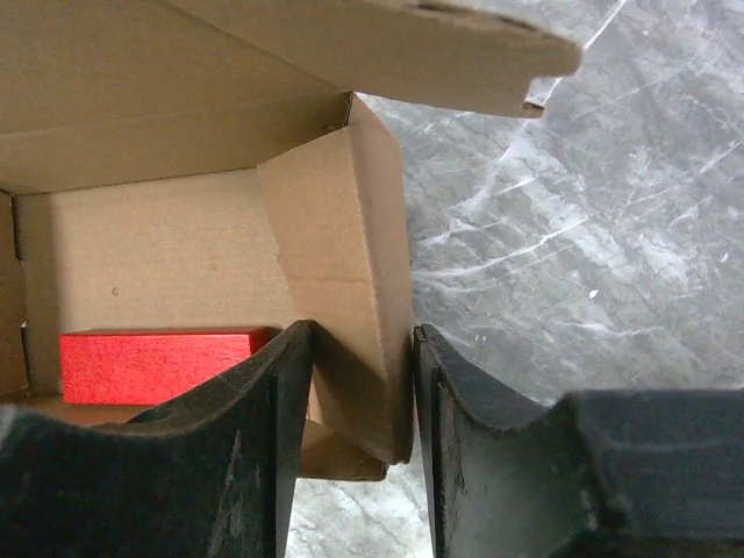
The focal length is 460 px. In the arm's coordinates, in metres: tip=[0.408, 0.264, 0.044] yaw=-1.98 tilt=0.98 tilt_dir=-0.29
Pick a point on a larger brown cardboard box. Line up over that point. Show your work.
Larger brown cardboard box: pixel (200, 177)
Spot straight below the gripper: (371, 327)
Offset right in the image ≈ -0.075 m
Offset up in the image ≈ 0.060 m
Image right, in the arm's axes = (cos(yaw), sin(yaw)) = (cos(-1.98), sin(-1.98)) = (-0.398, -0.917)
Image up, in the arm's axes = (-sin(yaw), cos(yaw)) = (0.917, -0.398)
Move = offset right · image right + offset up · image up = -0.075 · (-0.398, -0.917) + 0.060 · (0.917, -0.398) = (0.085, 0.045) m
New position = tip + move = (0.408, 0.264) + (0.085, 0.045) = (0.493, 0.309) m
Distance to move = √(0.085² + 0.045²) = 0.096 m
Lined up already (within 0.02 m)? 0.096 ≥ 0.02, so no
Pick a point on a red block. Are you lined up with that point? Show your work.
Red block: pixel (109, 369)
Spot straight below the gripper: (371, 327)
Offset right in the image ≈ -0.107 m
Offset up in the image ≈ -0.018 m
Image right, in the arm's axes = (cos(yaw), sin(yaw)) = (cos(-1.98), sin(-1.98)) = (-0.398, -0.917)
Image up, in the arm's axes = (-sin(yaw), cos(yaw)) = (0.917, -0.398)
Move = offset right · image right + offset up · image up = -0.107 · (-0.398, -0.917) + (-0.018) · (0.917, -0.398) = (0.026, 0.105) m
New position = tip + move = (0.408, 0.264) + (0.026, 0.105) = (0.434, 0.369) m
Distance to move = √(0.026² + 0.105²) = 0.108 m
Lined up (within 0.02 m)? 0.108 ≥ 0.02, so no
